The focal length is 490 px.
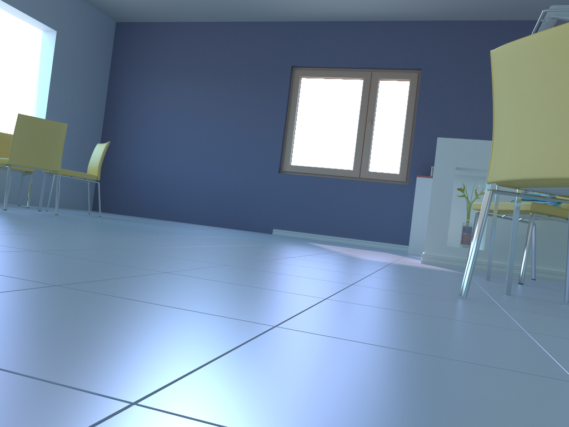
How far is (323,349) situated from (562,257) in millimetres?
2753

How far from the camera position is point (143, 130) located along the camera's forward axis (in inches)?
247

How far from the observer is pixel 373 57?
18.0ft

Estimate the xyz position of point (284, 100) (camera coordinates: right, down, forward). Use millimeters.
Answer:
(-3, -1319, 5749)

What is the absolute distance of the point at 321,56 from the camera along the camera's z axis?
5.65m

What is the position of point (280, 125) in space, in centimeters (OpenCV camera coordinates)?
(-5, -103, 574)

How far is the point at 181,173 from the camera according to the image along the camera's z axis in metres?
6.08

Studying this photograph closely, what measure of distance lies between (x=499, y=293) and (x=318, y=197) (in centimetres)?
393

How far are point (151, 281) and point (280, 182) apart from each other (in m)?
4.73

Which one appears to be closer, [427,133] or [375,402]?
[375,402]

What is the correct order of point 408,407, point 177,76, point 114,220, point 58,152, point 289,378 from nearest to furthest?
point 408,407 < point 289,378 < point 58,152 < point 114,220 < point 177,76

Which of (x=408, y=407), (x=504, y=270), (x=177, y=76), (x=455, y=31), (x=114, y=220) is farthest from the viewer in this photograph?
(x=177, y=76)

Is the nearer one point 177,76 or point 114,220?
point 114,220

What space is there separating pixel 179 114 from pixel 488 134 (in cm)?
360

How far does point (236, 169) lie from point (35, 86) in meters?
2.44

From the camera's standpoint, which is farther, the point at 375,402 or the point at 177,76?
the point at 177,76

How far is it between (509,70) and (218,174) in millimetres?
4830

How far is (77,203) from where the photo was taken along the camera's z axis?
616 centimetres

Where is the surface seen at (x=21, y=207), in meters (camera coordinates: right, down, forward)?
(-2.39, -0.05, 4.48)

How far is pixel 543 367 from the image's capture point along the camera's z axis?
0.66m

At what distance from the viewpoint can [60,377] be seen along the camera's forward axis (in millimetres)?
412

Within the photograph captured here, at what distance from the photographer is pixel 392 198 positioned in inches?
210

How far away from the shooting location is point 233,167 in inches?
232
